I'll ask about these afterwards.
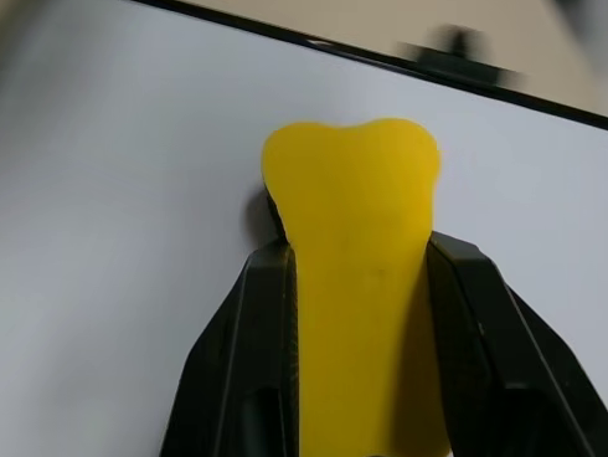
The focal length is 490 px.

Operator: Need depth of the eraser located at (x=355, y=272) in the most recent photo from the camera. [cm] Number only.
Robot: 9
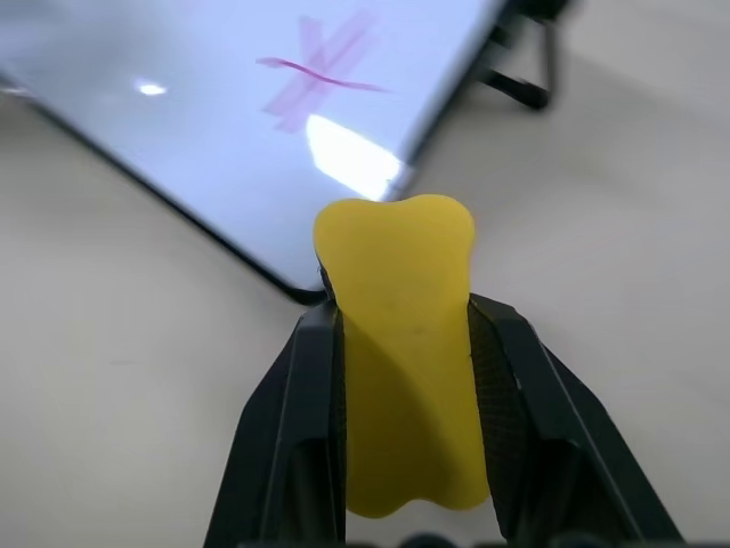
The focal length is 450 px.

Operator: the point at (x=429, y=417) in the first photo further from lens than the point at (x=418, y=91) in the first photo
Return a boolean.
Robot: False
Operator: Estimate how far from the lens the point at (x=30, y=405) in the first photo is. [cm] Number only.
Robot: 9
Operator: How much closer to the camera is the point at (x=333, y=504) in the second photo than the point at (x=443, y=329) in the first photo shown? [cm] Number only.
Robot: 2
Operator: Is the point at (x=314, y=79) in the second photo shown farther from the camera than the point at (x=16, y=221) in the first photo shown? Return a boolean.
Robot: True
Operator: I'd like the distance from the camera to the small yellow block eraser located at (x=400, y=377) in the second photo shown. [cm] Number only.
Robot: 9
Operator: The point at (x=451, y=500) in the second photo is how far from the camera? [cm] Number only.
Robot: 9
